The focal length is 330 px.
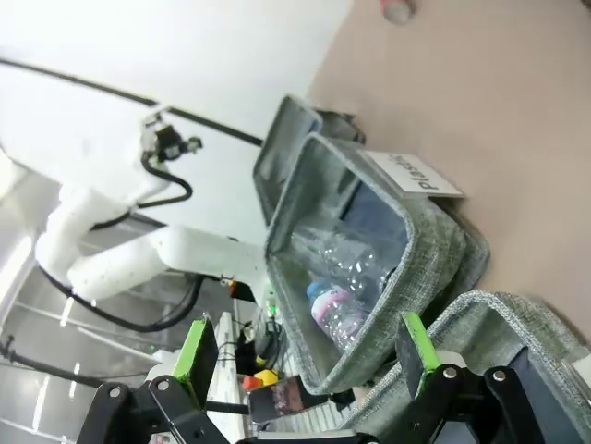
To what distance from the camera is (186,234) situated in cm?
78.4

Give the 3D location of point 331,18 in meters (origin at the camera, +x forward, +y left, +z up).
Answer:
(0.912, -0.109, 0.657)

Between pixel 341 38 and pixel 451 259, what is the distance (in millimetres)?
705

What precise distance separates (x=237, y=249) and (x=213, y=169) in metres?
0.618

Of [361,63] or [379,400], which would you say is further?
[361,63]

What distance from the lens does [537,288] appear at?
22.3cm

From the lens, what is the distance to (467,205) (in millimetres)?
317

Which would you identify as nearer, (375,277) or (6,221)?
(375,277)

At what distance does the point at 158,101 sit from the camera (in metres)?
1.129

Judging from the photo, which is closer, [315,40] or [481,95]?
[481,95]

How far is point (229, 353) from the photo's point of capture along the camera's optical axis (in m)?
1.016

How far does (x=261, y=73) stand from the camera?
106.0 cm

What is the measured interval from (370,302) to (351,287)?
1.32 inches

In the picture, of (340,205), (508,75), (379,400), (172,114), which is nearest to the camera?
(379,400)

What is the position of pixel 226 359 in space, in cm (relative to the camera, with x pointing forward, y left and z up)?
(100.9, 22.3, -41.9)

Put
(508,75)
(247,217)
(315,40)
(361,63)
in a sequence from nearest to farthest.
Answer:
1. (508,75)
2. (361,63)
3. (315,40)
4. (247,217)

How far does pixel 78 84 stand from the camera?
103.6 centimetres

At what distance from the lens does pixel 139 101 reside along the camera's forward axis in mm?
1116

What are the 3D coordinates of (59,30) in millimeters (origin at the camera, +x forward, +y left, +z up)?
(861, 870, 727)

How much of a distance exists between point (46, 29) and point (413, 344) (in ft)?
4.760

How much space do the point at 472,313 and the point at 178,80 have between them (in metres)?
1.177

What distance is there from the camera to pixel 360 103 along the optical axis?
1.931 feet

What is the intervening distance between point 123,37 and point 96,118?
40.1 cm
